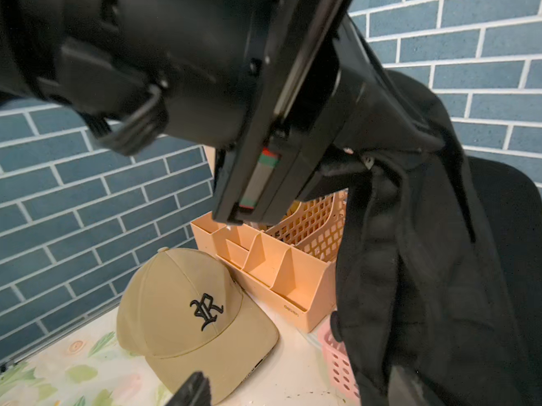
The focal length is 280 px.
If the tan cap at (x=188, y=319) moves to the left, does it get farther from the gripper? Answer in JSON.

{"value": true}

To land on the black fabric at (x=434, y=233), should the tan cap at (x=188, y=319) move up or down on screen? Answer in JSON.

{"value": "up"}

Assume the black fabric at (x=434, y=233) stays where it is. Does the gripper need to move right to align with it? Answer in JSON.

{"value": true}

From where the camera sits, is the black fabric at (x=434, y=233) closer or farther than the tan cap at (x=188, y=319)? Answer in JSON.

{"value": "closer"}

